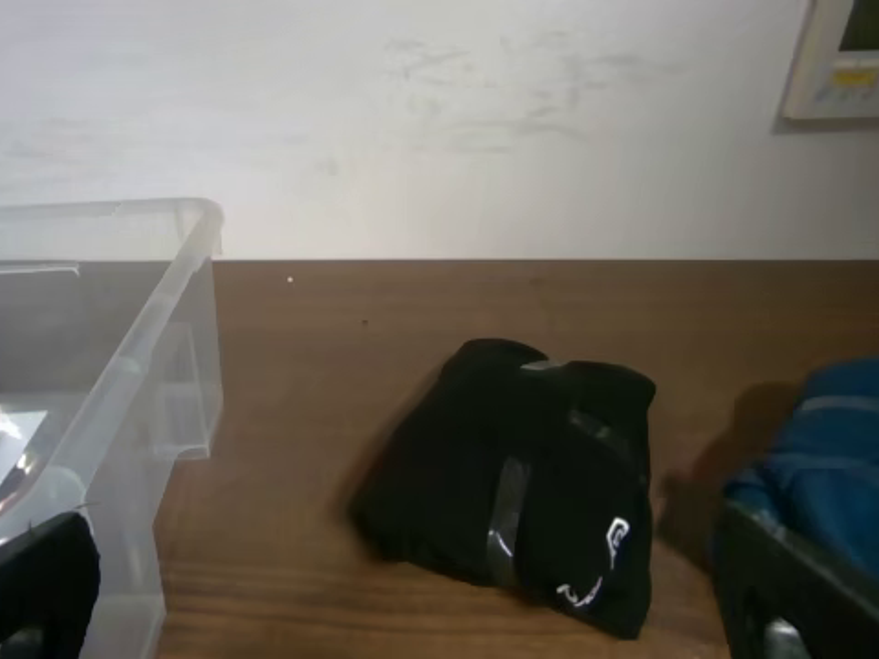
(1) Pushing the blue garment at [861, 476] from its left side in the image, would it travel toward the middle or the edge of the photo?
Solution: the edge
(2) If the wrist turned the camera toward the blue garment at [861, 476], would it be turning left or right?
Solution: right
